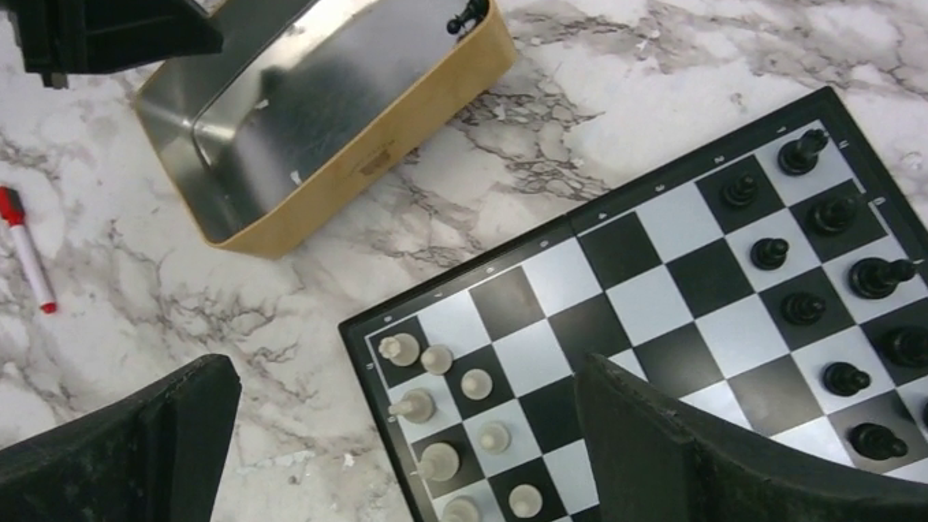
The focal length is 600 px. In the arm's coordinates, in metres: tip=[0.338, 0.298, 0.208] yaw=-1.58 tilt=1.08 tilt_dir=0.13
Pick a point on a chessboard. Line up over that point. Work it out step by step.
Chessboard: at (748, 275)
Going straight down, the gripper lands at: (502, 386)
Error right in the image ≈ 0.123 m
Error up in the image ≈ 0.050 m
Image right, in the arm's axes = (cos(yaw), sin(yaw)) = (cos(-1.58), sin(-1.58)) = (-0.009, -1.000)
Image up, in the arm's axes = (-sin(yaw), cos(yaw)) = (1.000, -0.009)
Move = error right * image right + error up * image up = 0.123 * (-0.009, -1.000) + 0.050 * (1.000, -0.009) = (0.049, -0.123) m
Goal = tip + move = (0.338, 0.298) + (0.049, -0.123) = (0.387, 0.175) m
Length of the move = sqrt(0.049^2 + (-0.123)^2) = 0.132 m
Already lined up (within 0.02 m)? 0.132 >= 0.02, so no
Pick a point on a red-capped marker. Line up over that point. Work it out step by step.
Red-capped marker: at (4, 193)
Going straight down, the gripper lands at: (502, 386)
Error right in the image ≈ -0.358 m
Error up in the image ≈ 0.145 m
Image right, in the arm's axes = (cos(yaw), sin(yaw)) = (cos(-1.58), sin(-1.58)) = (-0.009, -1.000)
Image up, in the arm's axes = (-sin(yaw), cos(yaw)) = (1.000, -0.009)
Move = error right * image right + error up * image up = -0.358 * (-0.009, -1.000) + 0.145 * (1.000, -0.009) = (0.148, 0.357) m
Goal = tip + move = (0.338, 0.298) + (0.148, 0.357) = (0.486, 0.655) m
Length of the move = sqrt(0.148^2 + 0.357^2) = 0.386 m
Already lined up (within 0.02 m)? 0.386 >= 0.02, so no
